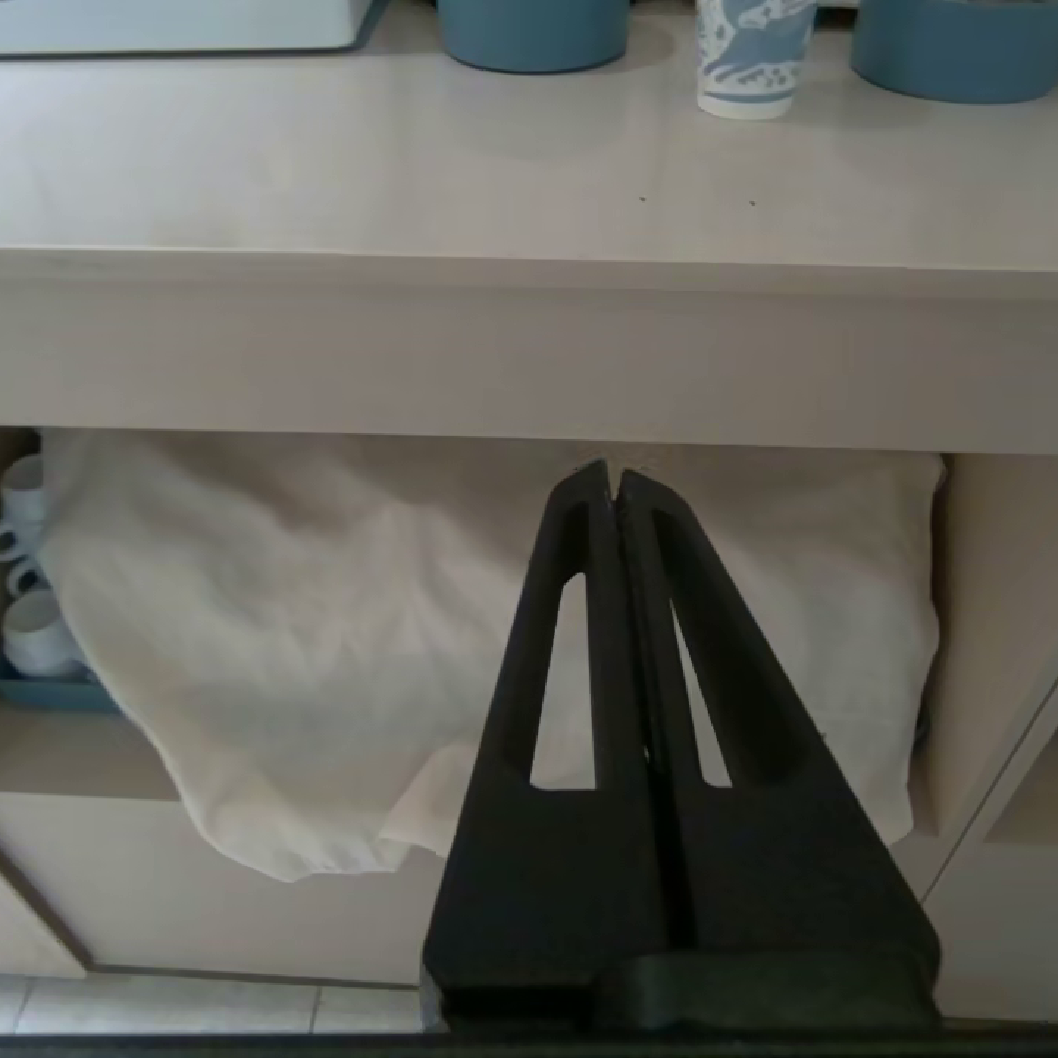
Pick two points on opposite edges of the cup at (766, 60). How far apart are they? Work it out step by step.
Actual span ~ 5.4 cm
Edges: (698, 60), (804, 60)
Apparent span = 804 - 698 = 106 px
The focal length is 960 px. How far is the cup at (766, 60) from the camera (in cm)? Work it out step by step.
Depth = focal length * actual span / apparent span = 960 * 5.4 / 106 = 48.9 cm
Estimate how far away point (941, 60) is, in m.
0.518
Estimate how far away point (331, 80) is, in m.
0.561
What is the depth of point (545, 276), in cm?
41.2
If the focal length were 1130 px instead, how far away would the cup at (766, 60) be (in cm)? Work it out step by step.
Depth = focal length * actual span / apparent span = 1130 * 5.4 / 106 = 57.6 cm
